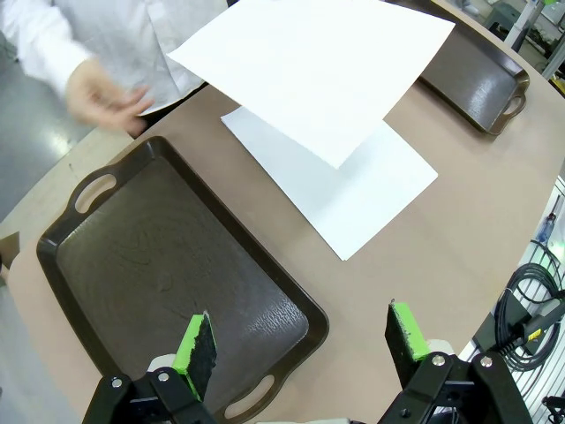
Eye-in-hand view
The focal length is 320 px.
**Question:** Along the viewing direction, how far away is point column 387, row 209 in mm? Answer in JSON.
**Answer:** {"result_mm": 448}

**Question:** Tell me which of point column 65, row 138 and point column 506, row 345 sits nearer to the lens. Answer in JSON.
**Answer:** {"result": "point column 506, row 345"}

**Question:** Along the viewing direction, how far away is point column 107, row 159 in mm? Answer in JSON.
**Answer:** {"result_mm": 1465}

**Question:** Which one is closer to the lens, point column 489, row 79 or point column 149, row 224, in this image? Answer in JSON.
**Answer:** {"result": "point column 149, row 224"}

**Question:** If you stretched a string from point column 489, row 79 straight to point column 387, row 209, how long would it be in mm? Answer in JSON.
**Answer:** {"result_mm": 418}

